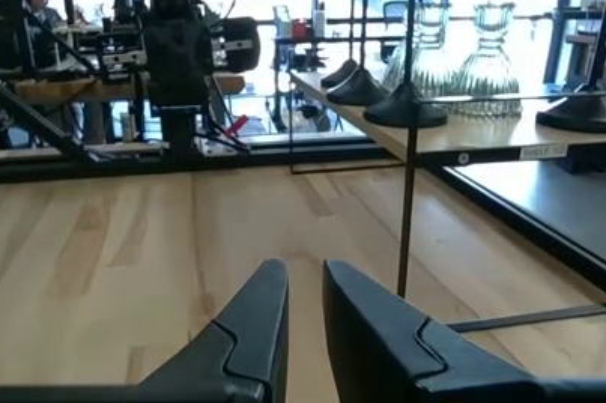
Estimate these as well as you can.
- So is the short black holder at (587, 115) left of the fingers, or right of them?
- Right
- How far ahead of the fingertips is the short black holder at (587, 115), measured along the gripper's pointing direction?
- 27.2 centimeters
